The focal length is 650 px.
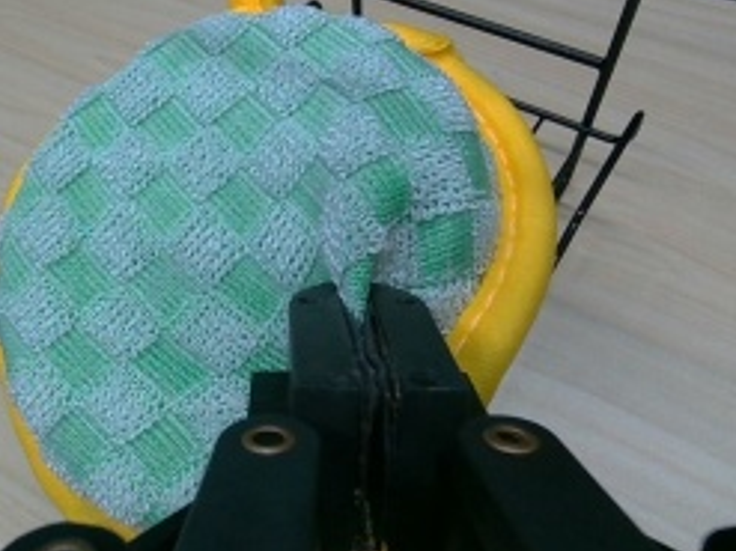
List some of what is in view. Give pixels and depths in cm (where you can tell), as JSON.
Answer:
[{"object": "pot holder", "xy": [230, 239], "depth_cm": 11.4}, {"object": "wire rack", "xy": [573, 123]}]

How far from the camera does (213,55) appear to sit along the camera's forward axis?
0.449 ft

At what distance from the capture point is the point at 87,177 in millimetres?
130

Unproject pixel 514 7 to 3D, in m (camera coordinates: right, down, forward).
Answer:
(0.077, -0.143, 0.361)

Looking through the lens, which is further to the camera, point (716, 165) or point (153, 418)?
point (716, 165)

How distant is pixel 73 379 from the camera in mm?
116

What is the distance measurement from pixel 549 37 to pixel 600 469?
0.731ft

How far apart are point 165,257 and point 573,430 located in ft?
0.566

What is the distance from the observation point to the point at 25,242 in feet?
0.426

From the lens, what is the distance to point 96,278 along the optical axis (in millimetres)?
121

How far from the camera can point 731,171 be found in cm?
29.6

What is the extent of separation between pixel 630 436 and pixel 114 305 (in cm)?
18.9

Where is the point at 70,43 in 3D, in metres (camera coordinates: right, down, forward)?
(-0.177, -0.138, 0.370)

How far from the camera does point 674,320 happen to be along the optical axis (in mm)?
259

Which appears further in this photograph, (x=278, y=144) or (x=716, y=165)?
(x=716, y=165)

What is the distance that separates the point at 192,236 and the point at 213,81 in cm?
3.7

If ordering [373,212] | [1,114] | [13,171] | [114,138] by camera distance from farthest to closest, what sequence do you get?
[1,114]
[13,171]
[114,138]
[373,212]

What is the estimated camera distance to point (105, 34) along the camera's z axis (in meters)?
0.372
